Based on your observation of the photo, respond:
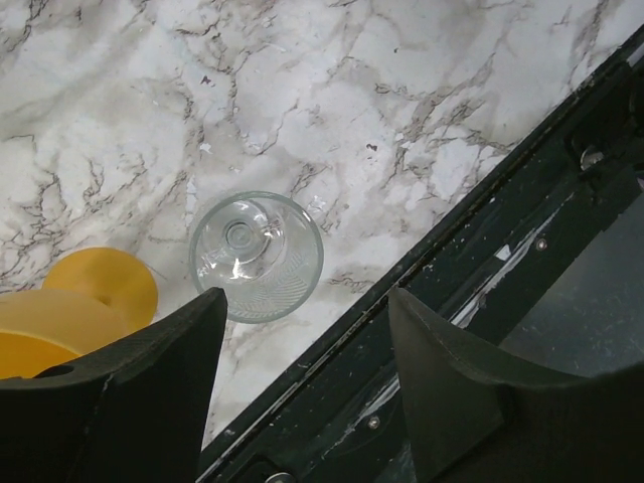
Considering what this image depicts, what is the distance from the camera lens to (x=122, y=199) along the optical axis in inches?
10.85

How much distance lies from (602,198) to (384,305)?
0.263m

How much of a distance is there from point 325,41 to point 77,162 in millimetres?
198

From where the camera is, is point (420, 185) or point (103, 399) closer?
point (103, 399)

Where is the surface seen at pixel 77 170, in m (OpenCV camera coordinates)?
(-0.168, -0.051, 0.264)

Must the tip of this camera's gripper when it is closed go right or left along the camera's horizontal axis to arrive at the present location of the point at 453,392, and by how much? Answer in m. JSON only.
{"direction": "right", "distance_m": 0.032}

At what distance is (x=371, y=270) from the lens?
345mm

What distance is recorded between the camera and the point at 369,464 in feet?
1.218

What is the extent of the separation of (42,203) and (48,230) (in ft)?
0.061

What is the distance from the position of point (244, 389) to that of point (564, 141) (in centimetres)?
38.0

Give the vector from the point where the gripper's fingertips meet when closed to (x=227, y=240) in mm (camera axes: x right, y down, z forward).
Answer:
(-61, -23, 124)

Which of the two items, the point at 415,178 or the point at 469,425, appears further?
the point at 415,178

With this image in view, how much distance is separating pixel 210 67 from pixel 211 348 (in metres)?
0.224

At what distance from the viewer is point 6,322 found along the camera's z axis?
0.130 metres

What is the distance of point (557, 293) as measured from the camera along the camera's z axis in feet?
1.351

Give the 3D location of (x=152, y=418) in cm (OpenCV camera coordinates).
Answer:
(-3.7, 3.7, 8.5)

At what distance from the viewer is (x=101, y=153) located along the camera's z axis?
0.267 m

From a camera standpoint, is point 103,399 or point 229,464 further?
point 229,464

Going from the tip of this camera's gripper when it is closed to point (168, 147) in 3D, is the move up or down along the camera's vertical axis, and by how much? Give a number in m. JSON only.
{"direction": "up", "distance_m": 0.089}

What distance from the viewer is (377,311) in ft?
1.165

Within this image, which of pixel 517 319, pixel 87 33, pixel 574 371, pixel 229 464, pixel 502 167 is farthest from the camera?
pixel 574 371

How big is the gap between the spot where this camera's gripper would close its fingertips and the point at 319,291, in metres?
0.185

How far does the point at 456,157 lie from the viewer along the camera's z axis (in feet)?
1.156

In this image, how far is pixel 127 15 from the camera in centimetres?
25.8

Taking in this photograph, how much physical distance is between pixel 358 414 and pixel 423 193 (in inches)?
8.23

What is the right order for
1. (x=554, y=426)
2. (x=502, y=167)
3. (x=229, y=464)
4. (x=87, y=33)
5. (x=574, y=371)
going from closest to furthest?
1. (x=554, y=426)
2. (x=87, y=33)
3. (x=229, y=464)
4. (x=502, y=167)
5. (x=574, y=371)

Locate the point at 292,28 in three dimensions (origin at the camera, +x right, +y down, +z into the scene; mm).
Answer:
(-25, -162, 292)
